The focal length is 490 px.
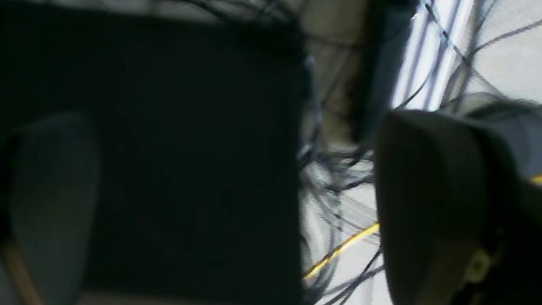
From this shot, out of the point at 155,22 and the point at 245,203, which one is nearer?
the point at 245,203

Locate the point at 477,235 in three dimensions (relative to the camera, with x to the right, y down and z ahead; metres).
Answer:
(0.032, 0.013, 0.076)

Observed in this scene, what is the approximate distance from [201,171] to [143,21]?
0.267 meters

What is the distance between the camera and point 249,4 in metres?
0.567

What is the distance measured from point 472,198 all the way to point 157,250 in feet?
0.893

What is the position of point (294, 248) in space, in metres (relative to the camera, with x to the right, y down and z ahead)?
(0.016, 0.067, 0.340)

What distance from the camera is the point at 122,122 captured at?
420 millimetres

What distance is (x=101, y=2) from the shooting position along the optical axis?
575 millimetres

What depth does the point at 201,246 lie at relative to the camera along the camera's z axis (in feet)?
1.080

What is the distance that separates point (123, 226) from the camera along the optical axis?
330mm

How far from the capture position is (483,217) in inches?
3.01

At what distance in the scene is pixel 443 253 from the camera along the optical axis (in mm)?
79

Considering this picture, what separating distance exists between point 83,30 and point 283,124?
257 mm

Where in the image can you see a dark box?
(169, 150)

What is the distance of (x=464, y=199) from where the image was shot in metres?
0.076
